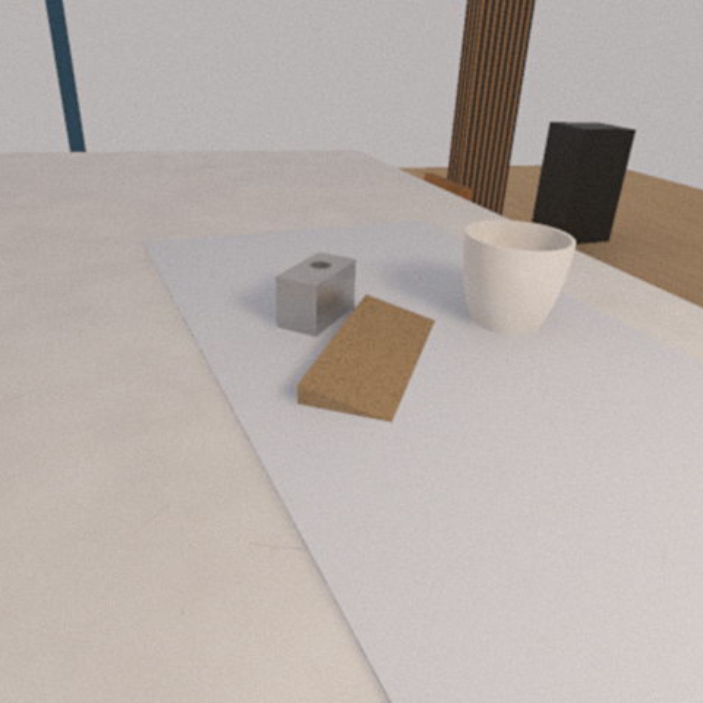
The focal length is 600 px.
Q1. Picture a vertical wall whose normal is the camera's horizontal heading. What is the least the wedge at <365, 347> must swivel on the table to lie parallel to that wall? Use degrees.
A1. 73 degrees.

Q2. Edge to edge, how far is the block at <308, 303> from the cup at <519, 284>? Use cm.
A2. 8 cm.

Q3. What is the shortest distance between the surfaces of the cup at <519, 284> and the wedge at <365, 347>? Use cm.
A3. 3 cm.

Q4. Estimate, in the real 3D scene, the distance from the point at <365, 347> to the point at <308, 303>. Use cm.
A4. 6 cm.

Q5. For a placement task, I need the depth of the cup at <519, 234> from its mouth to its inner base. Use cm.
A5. 7 cm.

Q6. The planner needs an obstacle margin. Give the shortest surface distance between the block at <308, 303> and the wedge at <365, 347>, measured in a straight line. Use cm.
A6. 1 cm.

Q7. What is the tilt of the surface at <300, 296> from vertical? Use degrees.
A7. 0 degrees.

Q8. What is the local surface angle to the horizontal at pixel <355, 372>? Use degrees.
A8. 13 degrees.

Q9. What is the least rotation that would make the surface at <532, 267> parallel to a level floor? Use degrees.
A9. 87 degrees.

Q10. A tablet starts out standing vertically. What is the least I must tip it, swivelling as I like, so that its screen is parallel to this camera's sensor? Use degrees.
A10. 27 degrees.

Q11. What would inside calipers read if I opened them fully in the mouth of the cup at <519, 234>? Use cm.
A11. 8 cm.

